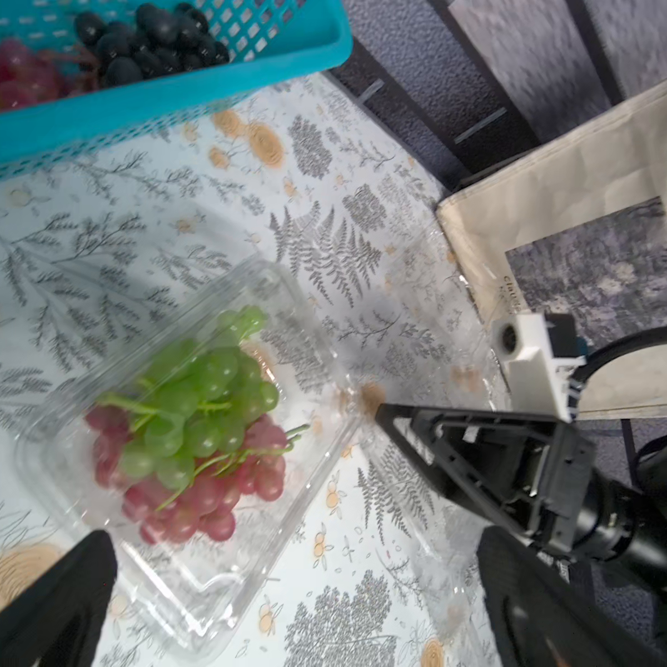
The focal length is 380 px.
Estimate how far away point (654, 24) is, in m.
0.40
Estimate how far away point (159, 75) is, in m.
0.23
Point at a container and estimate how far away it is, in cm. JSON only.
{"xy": [192, 587], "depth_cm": 23.3}
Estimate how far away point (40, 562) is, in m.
0.19
